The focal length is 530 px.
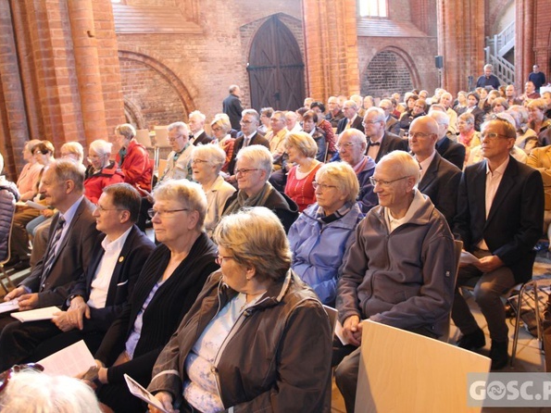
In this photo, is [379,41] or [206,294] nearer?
[206,294]

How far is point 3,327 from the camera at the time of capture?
3.25 meters

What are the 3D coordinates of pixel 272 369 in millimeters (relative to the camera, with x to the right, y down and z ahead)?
(-11, 613, 1982)

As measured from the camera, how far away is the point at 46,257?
12.2 feet

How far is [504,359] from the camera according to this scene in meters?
3.37

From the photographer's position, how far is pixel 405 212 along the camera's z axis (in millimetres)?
2905

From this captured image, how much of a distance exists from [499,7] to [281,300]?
24.0 meters

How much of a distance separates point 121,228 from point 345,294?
1409 millimetres

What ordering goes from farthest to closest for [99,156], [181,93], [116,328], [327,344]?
[181,93], [99,156], [116,328], [327,344]

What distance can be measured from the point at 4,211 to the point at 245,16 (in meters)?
12.6

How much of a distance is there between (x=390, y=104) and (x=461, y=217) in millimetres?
7004

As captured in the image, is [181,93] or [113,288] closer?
[113,288]

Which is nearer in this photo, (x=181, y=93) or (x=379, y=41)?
(x=181, y=93)

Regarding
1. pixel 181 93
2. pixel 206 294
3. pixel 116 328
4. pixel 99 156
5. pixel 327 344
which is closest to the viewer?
pixel 327 344

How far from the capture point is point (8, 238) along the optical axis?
499 cm

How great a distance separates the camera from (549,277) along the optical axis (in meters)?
4.84

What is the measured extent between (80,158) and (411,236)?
451 cm

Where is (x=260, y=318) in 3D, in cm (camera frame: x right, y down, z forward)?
(-6, 44, 207)

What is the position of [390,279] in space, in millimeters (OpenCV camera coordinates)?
(611, 387, 2820)

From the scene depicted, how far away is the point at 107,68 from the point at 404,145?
5.04 m

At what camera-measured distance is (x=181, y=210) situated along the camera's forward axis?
2.80 meters

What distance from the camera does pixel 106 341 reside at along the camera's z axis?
9.41 feet

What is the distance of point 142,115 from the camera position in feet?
46.1
